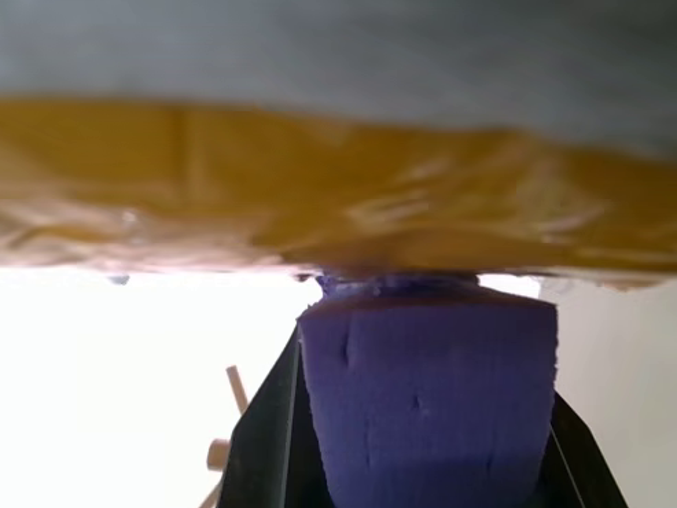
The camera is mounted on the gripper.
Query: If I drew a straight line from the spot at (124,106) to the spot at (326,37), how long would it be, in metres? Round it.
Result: approximately 0.02 m
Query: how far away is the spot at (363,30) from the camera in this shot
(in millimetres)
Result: approximately 48 mm
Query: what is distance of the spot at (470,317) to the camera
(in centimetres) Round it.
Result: approximately 6 cm
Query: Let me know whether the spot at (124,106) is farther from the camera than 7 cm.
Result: no
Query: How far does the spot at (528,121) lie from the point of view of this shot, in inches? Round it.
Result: approximately 2 in
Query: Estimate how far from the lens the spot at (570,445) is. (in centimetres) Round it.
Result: approximately 7 cm
